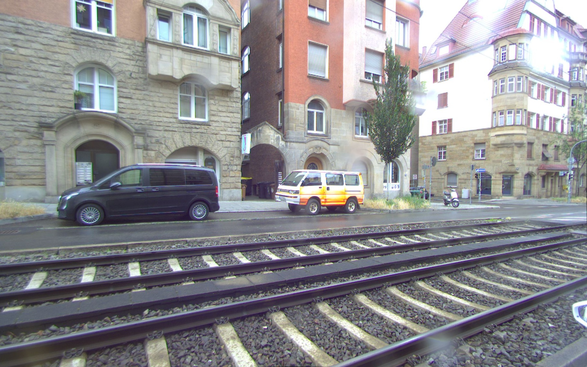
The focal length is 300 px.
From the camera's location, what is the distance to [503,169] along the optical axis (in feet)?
107

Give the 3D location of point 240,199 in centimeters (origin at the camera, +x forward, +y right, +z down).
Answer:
(1600, -294, 71)

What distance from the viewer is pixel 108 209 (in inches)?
366

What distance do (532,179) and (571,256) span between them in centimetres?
3435

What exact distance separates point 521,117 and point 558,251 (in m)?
31.3

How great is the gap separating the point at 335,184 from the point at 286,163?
4.88 m

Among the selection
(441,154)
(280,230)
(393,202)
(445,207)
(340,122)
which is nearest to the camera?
(280,230)

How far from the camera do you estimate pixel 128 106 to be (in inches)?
533

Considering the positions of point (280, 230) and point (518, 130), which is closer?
point (280, 230)

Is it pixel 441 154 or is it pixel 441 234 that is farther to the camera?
pixel 441 154

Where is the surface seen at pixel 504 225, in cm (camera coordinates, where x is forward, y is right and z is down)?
(1191, 827, 152)

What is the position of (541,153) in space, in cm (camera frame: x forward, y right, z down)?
(3610, 2943, -376)

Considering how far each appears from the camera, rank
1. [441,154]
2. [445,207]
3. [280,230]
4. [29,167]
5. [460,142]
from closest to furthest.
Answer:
[280,230] < [29,167] < [445,207] < [460,142] < [441,154]

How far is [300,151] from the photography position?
1833 centimetres

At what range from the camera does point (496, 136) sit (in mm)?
32422

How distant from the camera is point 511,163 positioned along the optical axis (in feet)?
105

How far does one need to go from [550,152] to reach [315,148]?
34.6 m

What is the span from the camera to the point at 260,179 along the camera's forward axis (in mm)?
19631

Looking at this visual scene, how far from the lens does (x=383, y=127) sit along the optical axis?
1618cm

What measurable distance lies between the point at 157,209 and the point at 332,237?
233 inches

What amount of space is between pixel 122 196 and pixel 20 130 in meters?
6.20

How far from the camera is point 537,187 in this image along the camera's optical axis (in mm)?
35218
